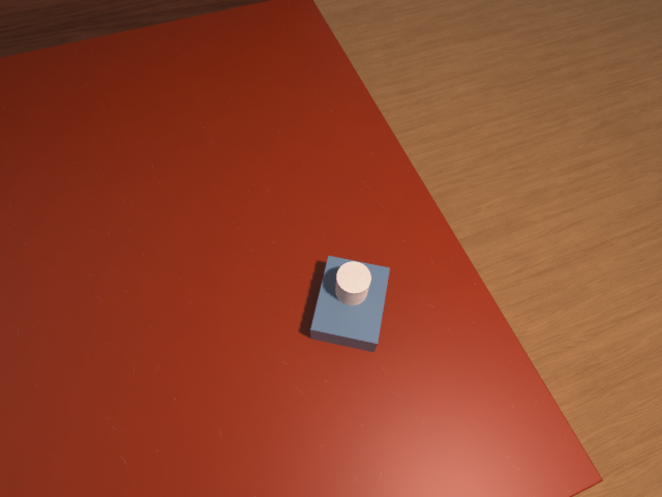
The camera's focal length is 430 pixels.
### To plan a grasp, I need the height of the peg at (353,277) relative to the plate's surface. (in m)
0.044

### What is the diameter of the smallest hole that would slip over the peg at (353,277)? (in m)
0.044

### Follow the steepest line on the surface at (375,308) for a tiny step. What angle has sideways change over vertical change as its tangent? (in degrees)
90

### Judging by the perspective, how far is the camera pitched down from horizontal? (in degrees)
62

